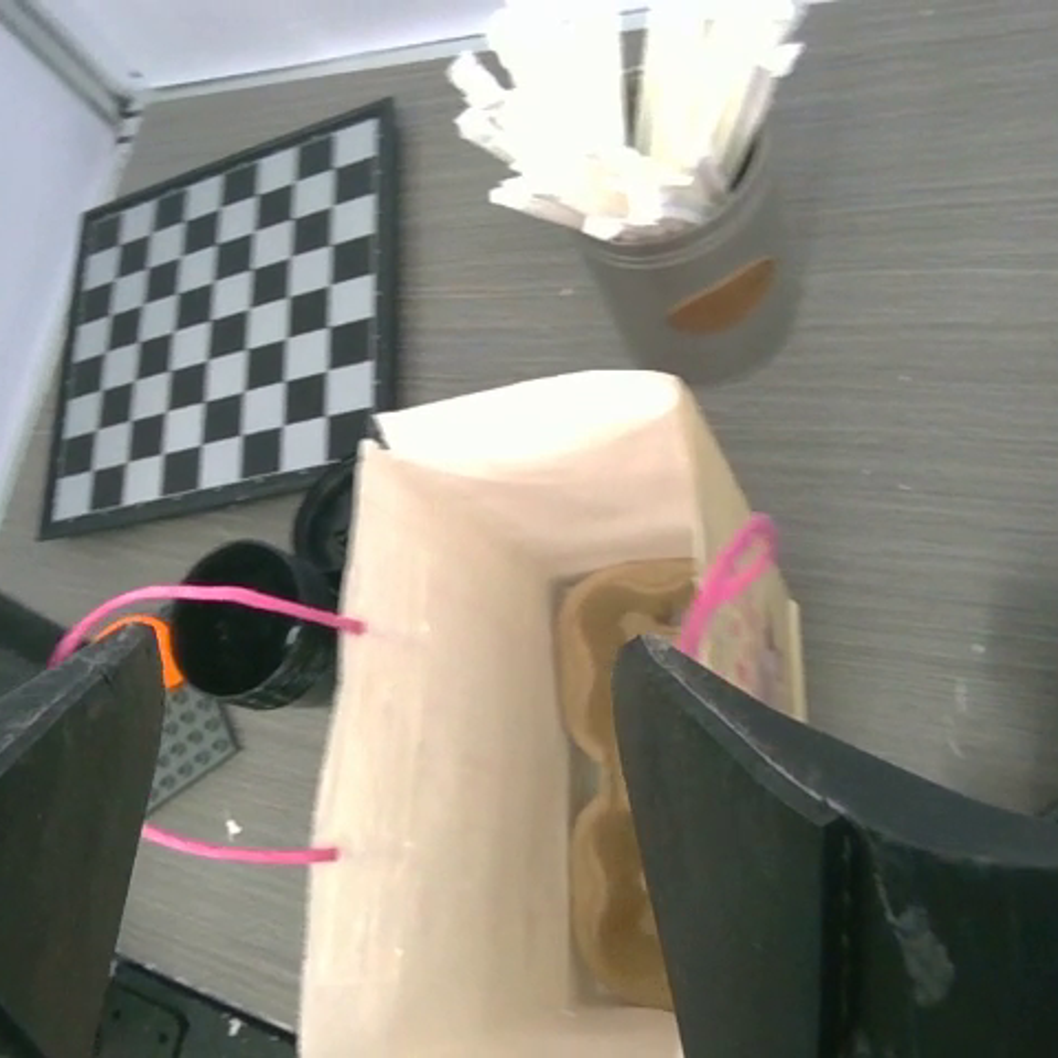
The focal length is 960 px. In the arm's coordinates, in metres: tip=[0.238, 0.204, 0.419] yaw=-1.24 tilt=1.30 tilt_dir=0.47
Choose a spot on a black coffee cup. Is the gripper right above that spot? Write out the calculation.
Black coffee cup: at (256, 644)
Where the gripper would land: (755, 846)
Offset right in the image ≈ -0.255 m
Offset up in the image ≈ 0.118 m
Image right, in the arm's axes = (cos(yaw), sin(yaw)) = (cos(-1.24), sin(-1.24)) = (0.325, -0.946)
Image up, in the arm's axes = (-sin(yaw), cos(yaw)) = (0.946, 0.325)
Move = offset right × image right + offset up × image up = -0.255 × (0.325, -0.946) + 0.118 × (0.946, 0.325) = (0.029, 0.280) m
Goal = tip + move = (0.238, 0.204) + (0.029, 0.280) = (0.267, 0.484) m
Distance to move = √(0.029² + 0.280²) = 0.281 m
Lined up (within 0.02 m)? 0.281 ≥ 0.02, so no
